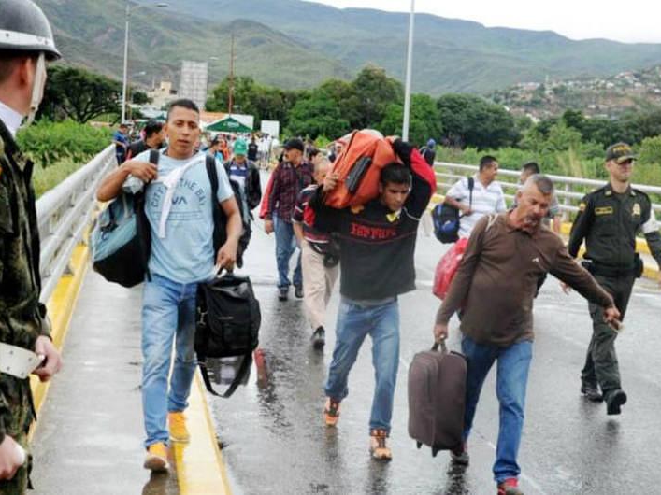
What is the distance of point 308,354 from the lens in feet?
32.6

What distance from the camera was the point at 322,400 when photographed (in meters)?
8.24

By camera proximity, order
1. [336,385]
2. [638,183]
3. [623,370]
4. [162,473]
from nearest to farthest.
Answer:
[162,473] < [336,385] < [623,370] < [638,183]

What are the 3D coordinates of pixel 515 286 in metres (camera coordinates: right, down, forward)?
(1.01, 0.21, 6.46)

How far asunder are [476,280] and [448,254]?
328 cm

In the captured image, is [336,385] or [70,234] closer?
[336,385]

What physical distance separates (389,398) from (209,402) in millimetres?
1619

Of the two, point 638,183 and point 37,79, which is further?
point 638,183

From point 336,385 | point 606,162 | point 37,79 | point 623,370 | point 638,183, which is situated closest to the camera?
point 37,79

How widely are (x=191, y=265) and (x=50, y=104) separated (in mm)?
68581

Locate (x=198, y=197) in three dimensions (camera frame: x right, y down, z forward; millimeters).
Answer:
(-705, -268, 6354)

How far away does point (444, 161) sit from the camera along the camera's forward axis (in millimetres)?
38718

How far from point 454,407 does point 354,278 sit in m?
1.09

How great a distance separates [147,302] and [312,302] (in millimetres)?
4160

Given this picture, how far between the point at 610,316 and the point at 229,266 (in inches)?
90.1

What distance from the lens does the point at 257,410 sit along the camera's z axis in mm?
7864

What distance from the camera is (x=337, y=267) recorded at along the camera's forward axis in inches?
428

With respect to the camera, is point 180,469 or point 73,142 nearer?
point 180,469

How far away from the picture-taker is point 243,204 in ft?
22.0

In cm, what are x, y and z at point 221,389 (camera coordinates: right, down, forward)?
(-75, 97, 812)

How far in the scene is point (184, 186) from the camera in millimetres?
6328

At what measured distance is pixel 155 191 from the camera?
20.7 feet

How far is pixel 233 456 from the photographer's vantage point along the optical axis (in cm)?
673
